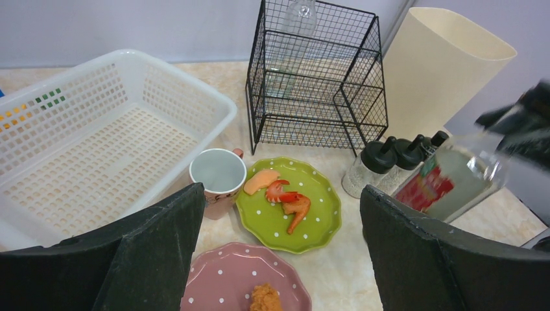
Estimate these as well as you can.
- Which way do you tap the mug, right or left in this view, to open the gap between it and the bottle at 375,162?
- Left.
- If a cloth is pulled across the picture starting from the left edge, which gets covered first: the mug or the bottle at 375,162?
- The mug.
